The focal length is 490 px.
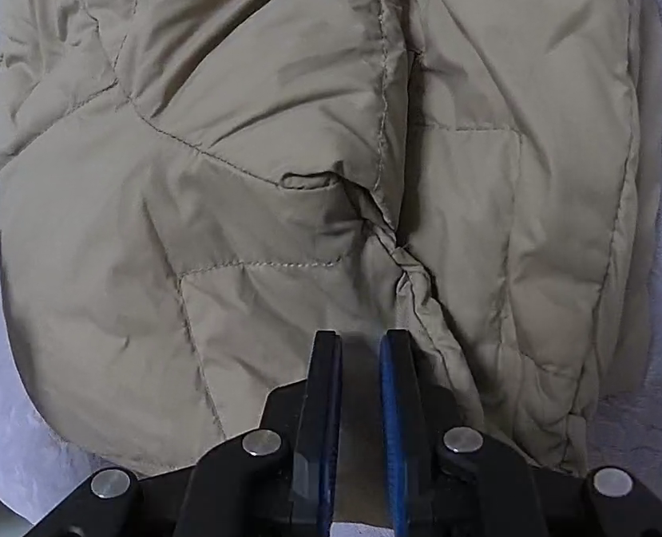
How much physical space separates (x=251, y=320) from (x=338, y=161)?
0.05 metres

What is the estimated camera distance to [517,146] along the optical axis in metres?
0.12

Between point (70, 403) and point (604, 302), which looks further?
point (70, 403)

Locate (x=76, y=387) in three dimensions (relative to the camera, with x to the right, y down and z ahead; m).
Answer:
(-0.089, 0.043, 0.153)

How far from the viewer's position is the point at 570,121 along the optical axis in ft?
0.34

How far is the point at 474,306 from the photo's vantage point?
126 mm

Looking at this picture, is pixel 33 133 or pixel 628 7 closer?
pixel 628 7

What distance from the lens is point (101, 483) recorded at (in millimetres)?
68

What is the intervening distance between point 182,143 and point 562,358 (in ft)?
0.39

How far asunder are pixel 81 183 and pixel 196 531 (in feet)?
0.43

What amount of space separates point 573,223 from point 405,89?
0.06 m

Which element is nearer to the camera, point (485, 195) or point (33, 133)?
point (485, 195)

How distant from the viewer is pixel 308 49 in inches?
4.94

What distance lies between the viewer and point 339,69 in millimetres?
122

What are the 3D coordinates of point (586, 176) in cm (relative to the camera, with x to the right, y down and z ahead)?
(6.1, -2.1, 10.4)

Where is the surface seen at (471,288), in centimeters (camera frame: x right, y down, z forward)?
(3.7, 0.6, 12.7)

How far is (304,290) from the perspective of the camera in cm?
13.2

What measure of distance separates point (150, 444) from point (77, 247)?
0.07 meters

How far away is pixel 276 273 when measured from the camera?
13.2 cm

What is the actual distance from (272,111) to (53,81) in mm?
114

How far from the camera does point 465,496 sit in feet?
0.23
